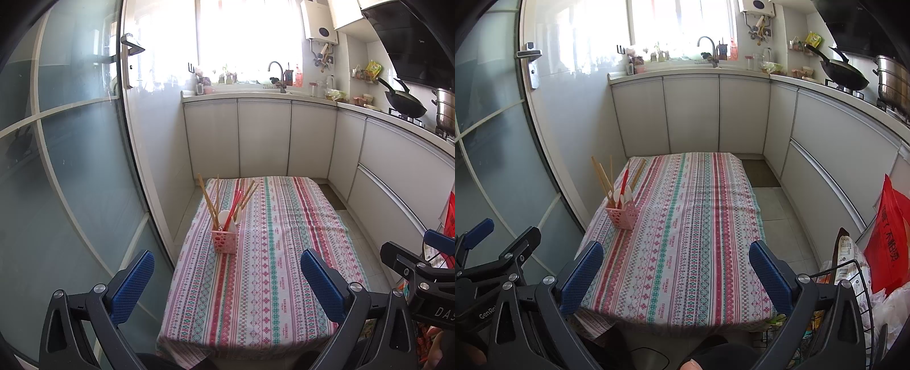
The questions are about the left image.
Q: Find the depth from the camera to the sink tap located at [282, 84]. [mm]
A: 1338 millimetres.
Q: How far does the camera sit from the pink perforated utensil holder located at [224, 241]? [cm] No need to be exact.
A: 51 centimetres.
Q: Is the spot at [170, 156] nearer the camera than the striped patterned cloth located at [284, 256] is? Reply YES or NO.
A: NO.
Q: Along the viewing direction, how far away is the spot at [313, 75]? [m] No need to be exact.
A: 1.35 metres.
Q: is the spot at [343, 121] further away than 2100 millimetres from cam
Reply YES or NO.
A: NO.
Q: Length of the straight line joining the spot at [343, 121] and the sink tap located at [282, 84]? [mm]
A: 690 millimetres.
